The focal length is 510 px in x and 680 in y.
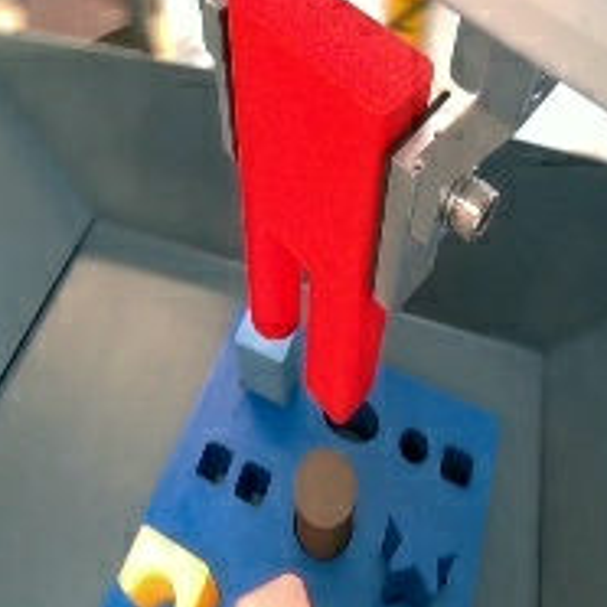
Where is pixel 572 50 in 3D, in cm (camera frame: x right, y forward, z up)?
(3.5, 6.6, 2.5)

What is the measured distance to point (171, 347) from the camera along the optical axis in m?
0.495

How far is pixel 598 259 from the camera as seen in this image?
0.423 meters

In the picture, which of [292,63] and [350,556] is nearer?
[292,63]

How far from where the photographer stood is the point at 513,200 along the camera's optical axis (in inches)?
16.70

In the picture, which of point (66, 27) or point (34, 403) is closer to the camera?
point (34, 403)

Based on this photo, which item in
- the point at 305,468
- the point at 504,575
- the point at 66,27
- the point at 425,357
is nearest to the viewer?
the point at 305,468

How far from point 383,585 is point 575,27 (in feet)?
1.054

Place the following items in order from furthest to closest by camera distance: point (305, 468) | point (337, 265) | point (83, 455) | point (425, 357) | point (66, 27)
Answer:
point (66, 27) → point (425, 357) → point (83, 455) → point (305, 468) → point (337, 265)

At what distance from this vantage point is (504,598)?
0.388m

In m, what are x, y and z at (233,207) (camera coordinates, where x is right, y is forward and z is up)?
(-0.070, 0.505, 0.072)

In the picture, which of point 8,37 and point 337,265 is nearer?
point 337,265

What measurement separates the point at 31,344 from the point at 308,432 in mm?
295

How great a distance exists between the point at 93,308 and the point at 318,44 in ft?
1.527

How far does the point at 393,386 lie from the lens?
41.5 cm

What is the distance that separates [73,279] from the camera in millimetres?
535

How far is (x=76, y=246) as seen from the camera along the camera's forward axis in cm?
55.4

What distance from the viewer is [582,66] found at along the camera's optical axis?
0.066 meters

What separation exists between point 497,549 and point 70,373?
0.397m

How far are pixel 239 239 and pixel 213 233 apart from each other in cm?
2.9

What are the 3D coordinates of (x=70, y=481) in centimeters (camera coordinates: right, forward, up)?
(-20.1, 43.5, -11.5)

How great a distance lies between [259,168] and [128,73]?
0.382 m

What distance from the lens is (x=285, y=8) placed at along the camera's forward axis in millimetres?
114
